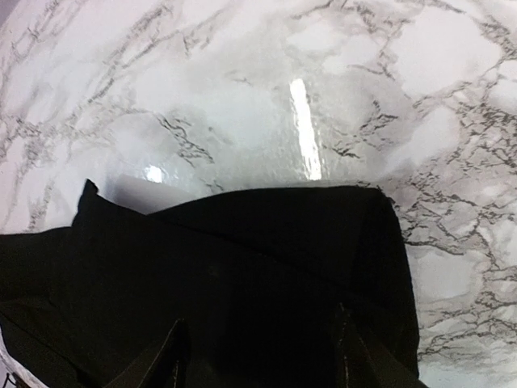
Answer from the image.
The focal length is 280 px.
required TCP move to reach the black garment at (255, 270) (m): 0.00 right, 0.00 up, 0.03 forward
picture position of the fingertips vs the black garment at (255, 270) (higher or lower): lower
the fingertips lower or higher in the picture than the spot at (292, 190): lower
